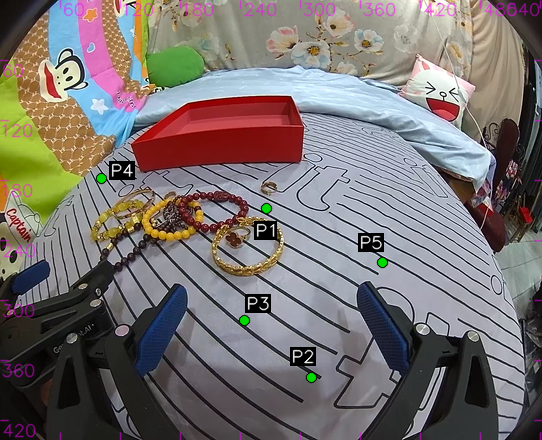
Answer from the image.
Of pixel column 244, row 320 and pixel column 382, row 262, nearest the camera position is pixel column 244, row 320.
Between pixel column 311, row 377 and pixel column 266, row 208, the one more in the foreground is pixel column 311, row 377.
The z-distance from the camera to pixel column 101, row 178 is 27 cm.
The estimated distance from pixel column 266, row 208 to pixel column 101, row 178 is 31 cm.
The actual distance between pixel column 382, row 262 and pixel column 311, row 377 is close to 11 cm.
